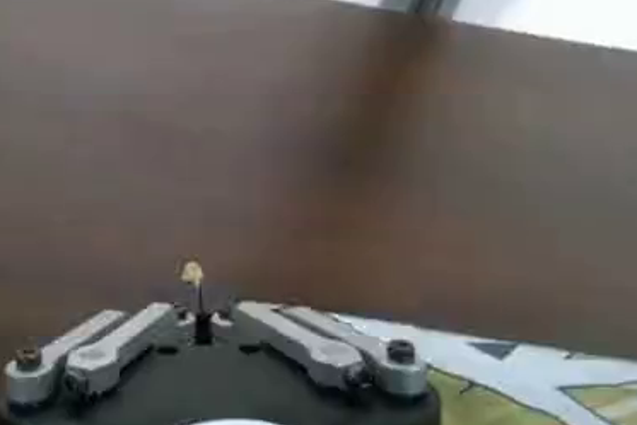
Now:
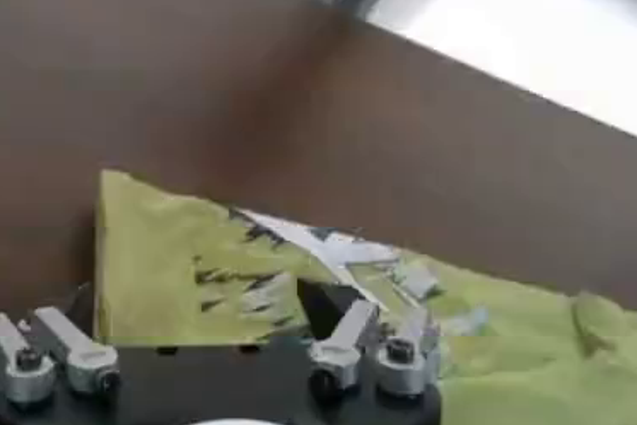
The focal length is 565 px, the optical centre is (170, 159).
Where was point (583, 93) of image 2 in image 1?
out of view
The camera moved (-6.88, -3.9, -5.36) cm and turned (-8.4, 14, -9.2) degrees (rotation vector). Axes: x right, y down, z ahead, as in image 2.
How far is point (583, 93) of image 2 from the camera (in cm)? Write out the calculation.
Same point in image 1: out of view, so can't triangulate
Estimated depth ≈ 94.0 cm
